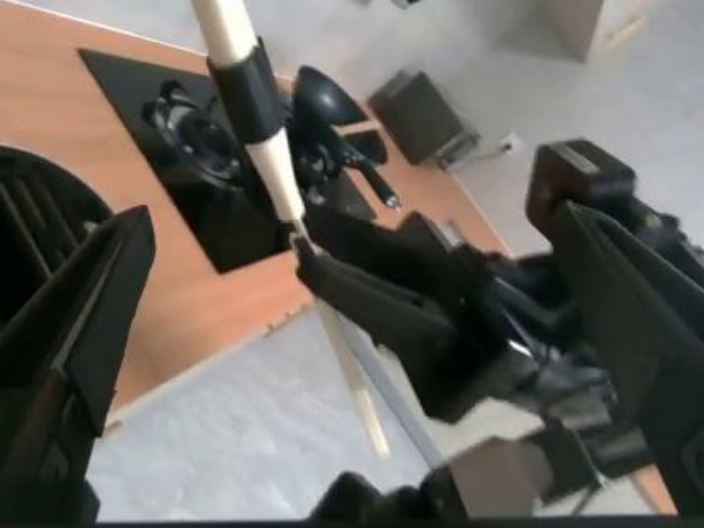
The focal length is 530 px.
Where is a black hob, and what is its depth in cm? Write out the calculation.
Pixel: (216, 195)
Edge pixels: (142, 63), (265, 257)
Size in pixels = sqrt((265 - 142)^2 + (257 - 63)^2) = 230 px
Physical size: about 39.9 cm
Distance = focal length * physical size / size in pixels = 530 * 39.9 / 230 = 91.9 cm
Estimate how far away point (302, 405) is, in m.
2.00
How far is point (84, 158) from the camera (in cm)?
70.0
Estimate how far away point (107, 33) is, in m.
0.89
